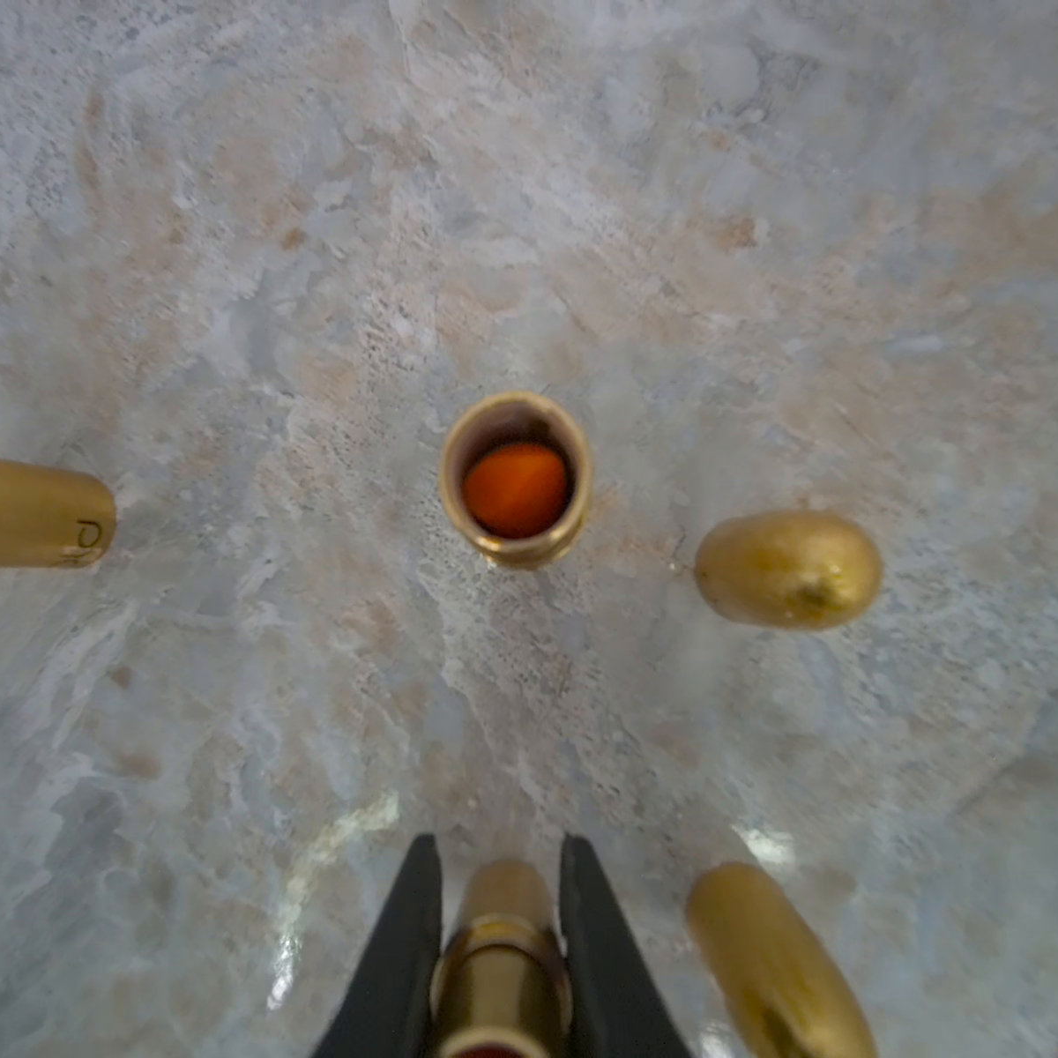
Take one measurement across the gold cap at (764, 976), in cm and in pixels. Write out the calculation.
Real size ≈ 1.7 cm
Endpoints: (723, 996), (824, 948)
Size in the image = √((824 − 723)² + (996 − 948)²) = 112 px
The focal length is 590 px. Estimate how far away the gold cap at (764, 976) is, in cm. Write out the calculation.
Distance = focal length × real size / size in the image = 590 × 1.7 / 112 = 9.0 cm
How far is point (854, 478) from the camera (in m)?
0.120
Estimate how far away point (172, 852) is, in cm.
12.3
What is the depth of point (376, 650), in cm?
12.3
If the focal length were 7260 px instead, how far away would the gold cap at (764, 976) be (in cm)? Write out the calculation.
Distance = focal length × real size / size in the image = 7260 × 1.7 / 112 = 110.2 cm
